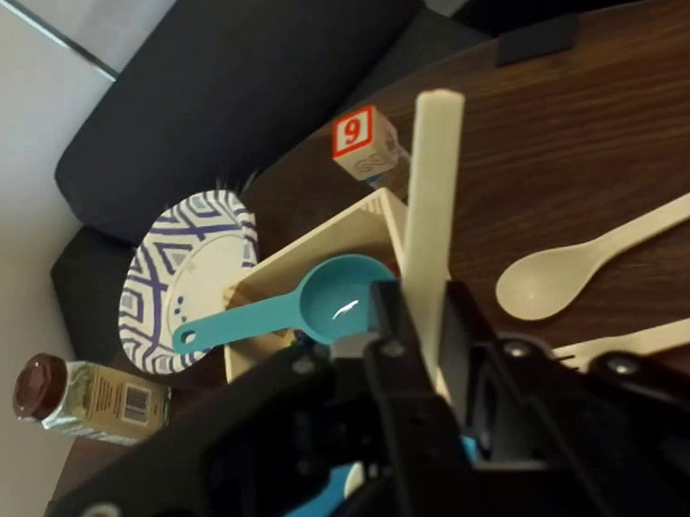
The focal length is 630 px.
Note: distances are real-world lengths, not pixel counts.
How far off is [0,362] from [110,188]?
0.426 meters

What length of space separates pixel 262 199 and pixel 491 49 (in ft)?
0.678

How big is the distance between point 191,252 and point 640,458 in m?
0.468

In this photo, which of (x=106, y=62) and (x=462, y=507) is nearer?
(x=462, y=507)

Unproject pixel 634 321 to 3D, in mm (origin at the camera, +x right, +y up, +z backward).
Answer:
(138, -30, -313)

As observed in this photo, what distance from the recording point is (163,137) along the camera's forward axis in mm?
1341

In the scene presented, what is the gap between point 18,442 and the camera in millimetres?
1110

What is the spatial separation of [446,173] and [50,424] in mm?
365

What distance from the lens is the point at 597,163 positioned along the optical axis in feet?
1.168

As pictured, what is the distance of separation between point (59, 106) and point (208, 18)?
410 mm

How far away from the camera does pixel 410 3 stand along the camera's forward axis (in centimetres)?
150.2

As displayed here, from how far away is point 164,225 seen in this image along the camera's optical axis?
520mm

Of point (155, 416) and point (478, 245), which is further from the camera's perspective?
point (155, 416)

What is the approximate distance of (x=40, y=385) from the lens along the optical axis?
15.85 inches

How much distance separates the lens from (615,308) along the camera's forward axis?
320mm

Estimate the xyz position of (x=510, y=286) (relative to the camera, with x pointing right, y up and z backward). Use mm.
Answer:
(88, -15, -346)

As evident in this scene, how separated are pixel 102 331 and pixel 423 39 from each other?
968 mm

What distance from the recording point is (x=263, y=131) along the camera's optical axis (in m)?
1.395

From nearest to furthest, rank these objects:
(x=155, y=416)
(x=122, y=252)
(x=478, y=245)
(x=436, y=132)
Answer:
(x=436, y=132)
(x=478, y=245)
(x=155, y=416)
(x=122, y=252)

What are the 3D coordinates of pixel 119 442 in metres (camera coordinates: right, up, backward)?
(-0.169, -0.138, -0.463)

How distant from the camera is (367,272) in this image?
0.382m

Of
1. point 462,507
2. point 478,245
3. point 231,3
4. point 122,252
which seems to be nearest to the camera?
point 462,507

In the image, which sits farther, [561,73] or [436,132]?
[561,73]
